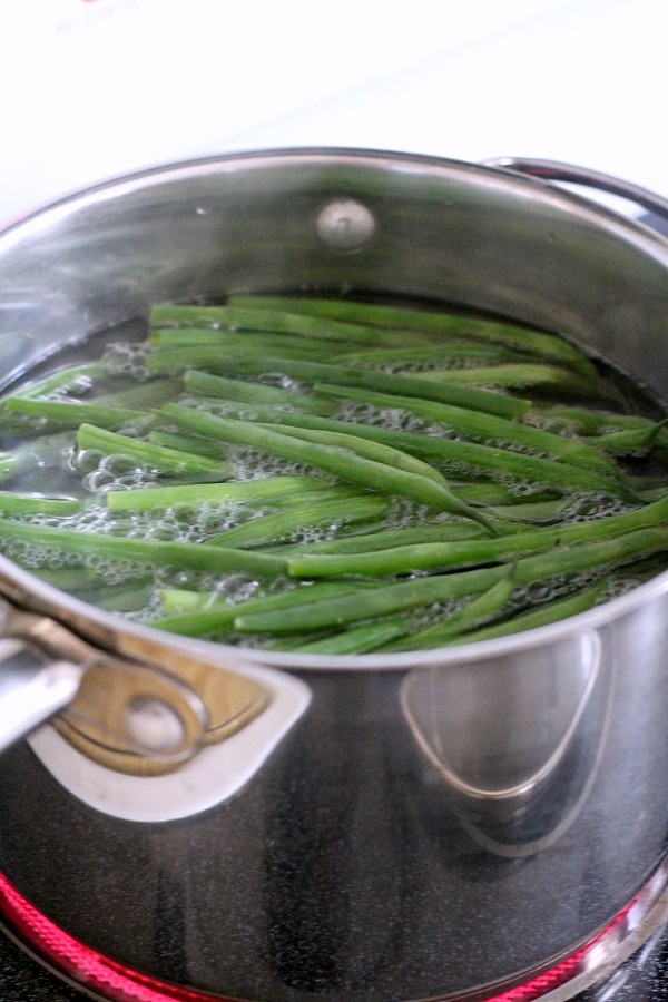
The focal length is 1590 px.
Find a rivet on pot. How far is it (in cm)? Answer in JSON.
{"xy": [154, 725], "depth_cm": 32.2}
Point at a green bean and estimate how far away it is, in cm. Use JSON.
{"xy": [461, 457], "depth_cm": 46.7}
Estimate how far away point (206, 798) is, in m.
0.331
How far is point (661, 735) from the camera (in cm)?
35.1
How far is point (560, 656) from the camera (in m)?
0.316
